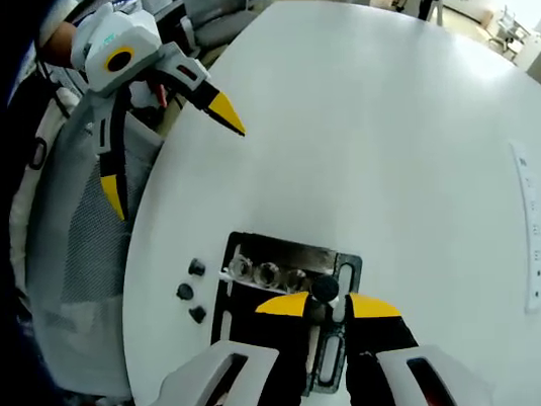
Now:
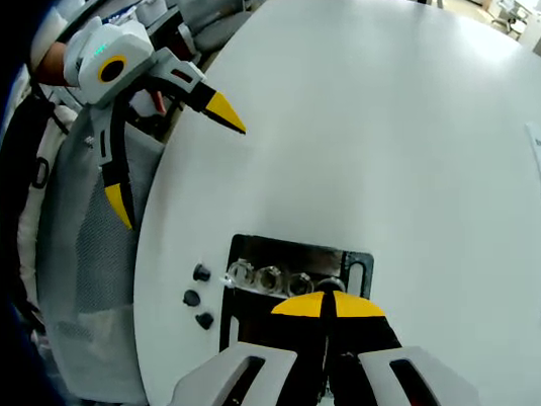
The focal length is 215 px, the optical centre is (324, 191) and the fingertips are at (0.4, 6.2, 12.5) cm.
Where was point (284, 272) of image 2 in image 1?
[281, 269]
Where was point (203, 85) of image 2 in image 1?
[207, 84]
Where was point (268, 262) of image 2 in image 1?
[265, 259]
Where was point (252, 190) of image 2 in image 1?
[248, 190]
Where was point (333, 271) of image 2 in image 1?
[327, 270]
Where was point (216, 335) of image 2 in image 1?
[208, 329]
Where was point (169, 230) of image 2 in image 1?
[164, 224]
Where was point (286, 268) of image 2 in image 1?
[282, 265]
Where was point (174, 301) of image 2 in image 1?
[166, 294]
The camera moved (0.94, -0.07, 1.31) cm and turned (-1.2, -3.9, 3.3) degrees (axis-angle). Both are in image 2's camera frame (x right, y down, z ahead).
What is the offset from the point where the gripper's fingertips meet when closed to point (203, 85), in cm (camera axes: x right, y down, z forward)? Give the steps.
In image 1: (207, 84)
Lens distortion: too large to triangulate
Depth ≈ 16.4 cm
Right of the camera ≈ -11.6 cm
Down from the camera ≈ -10.2 cm
Offset = (right, down, depth) − fingertips = (-11.6, -10.2, 16.4) − (0.4, 6.2, 12.5) = (-12.0, -16.4, 3.9) cm
Between the fingers? no
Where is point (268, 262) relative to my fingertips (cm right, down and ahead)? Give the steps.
In image 1: (265, 259)
Lens distortion: small
Corrected for the turn = (265, 259) rotated by (1.2, 3.9, -3.3) degrees = (285, 256)
Parallax in x = 285 − 268 = 17 px
Pixels from centre = 285 − 324 = -39 px
Depth = (focal length × move right − pixels from centre × move ahead) ÷ parallax = (215 × 0.94 − (-39) × 1.31) ÷ 17 = (202.1 − (-51.09)) ÷ 17 = 253.19 ÷ 17 = 14.9 cm
Right of the camera ≈ -4.1 cm
Down from the camera ≈ 5.2 cm
Offset = (right, down, depth) − fingertips = (-4.1, 5.2, 14.9) − (0.4, 6.2, 12.5) = (-4.5, -1.0, 2.4) cm
Between the fingers? no
